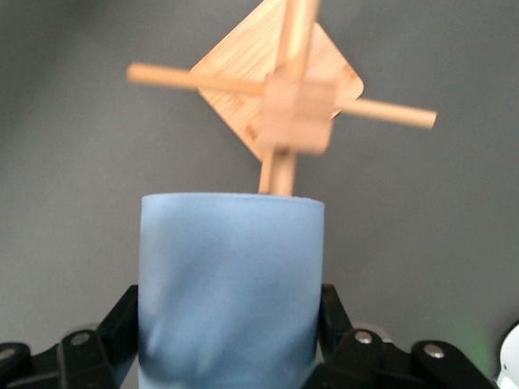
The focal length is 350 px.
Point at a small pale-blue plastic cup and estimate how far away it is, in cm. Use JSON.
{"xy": [230, 279], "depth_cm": 10.8}
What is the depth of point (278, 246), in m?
0.111
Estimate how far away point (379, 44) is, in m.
0.434
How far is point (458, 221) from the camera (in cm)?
49.0
